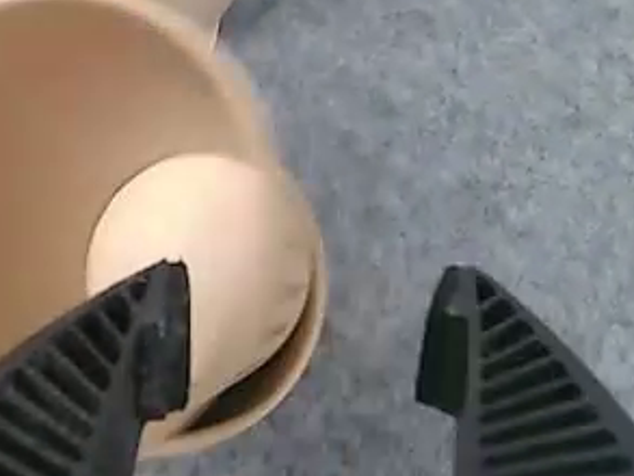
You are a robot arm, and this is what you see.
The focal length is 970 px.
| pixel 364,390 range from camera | 32.8 cm |
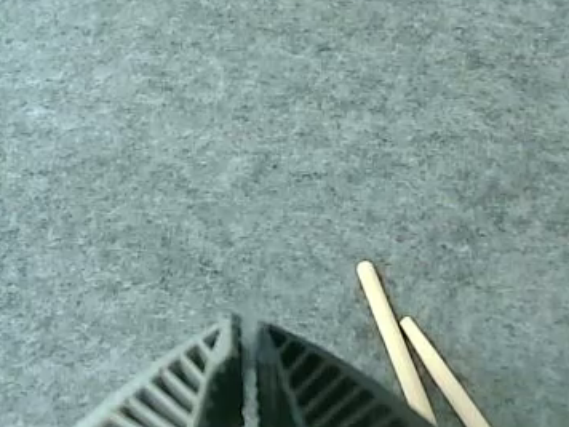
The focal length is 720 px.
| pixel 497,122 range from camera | 25.8 cm |
